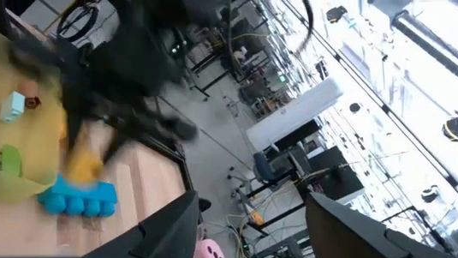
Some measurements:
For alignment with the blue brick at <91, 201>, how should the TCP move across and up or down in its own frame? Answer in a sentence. It's 23.5 centimeters left and 17.7 centimeters down.
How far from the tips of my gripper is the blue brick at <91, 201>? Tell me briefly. Close to 42.5 centimeters.
